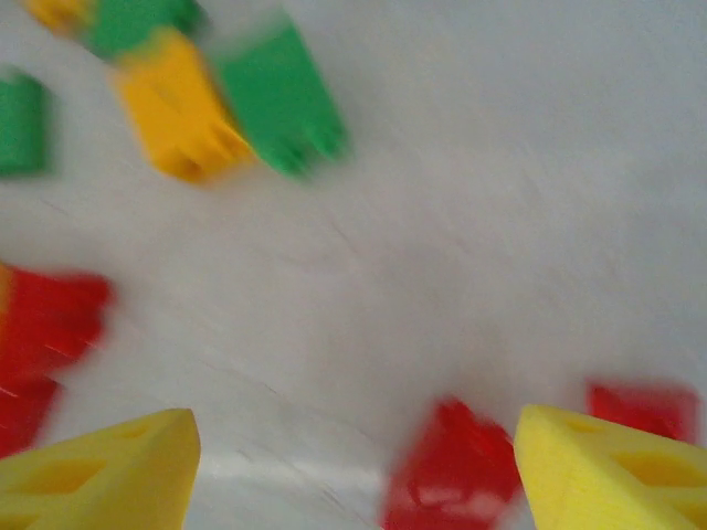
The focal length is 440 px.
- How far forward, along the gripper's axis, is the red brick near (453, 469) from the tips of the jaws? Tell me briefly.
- The approach depth from the fingertips to the red brick near (453, 469) is about 3.1 centimeters.
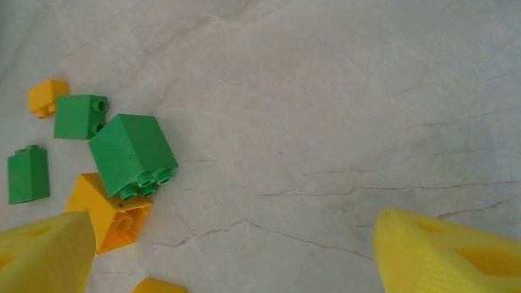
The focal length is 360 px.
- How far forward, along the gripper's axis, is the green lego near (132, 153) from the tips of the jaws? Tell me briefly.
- The approach depth from the fingertips to the green lego near (132, 153) is about 9.6 centimeters.
